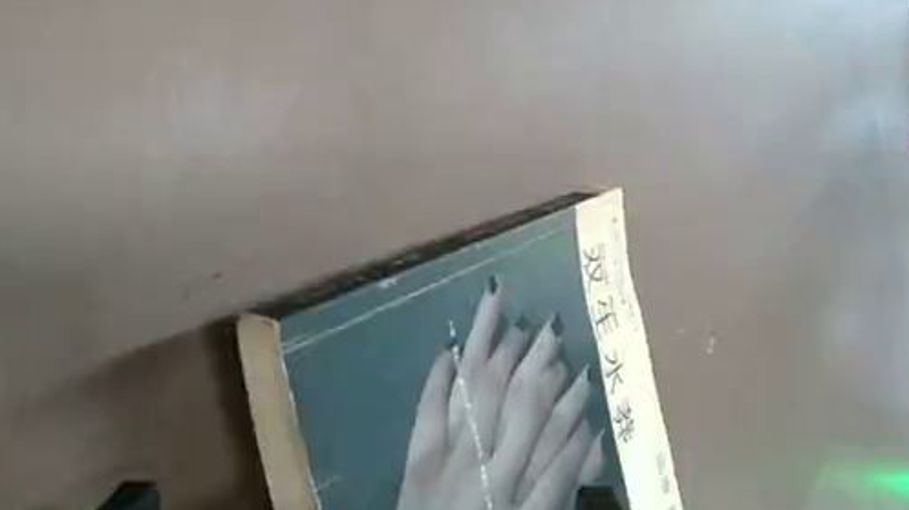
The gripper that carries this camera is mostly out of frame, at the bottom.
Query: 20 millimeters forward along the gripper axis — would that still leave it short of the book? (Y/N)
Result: Y.
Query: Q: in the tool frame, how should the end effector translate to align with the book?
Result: Right: 16 millimeters, then up: 10 millimeters.
